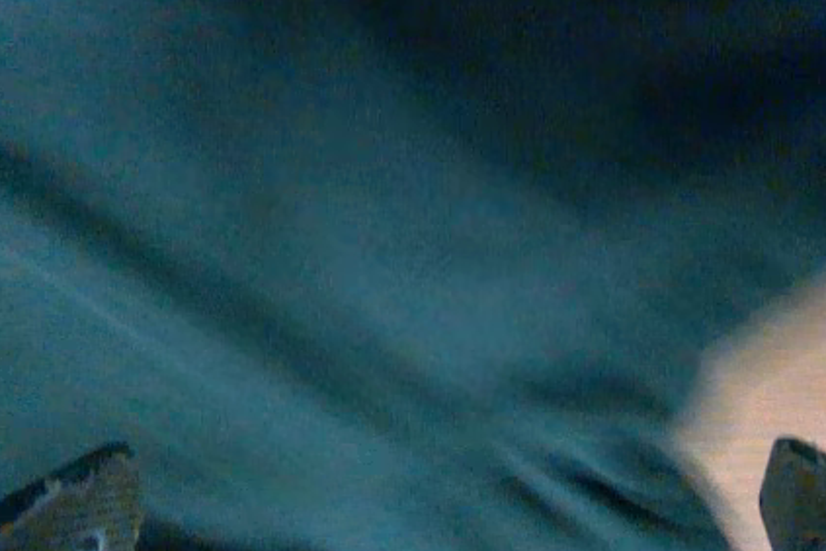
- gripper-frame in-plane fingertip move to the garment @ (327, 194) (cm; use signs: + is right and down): [-3, -2]
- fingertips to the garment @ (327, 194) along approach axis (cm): 8
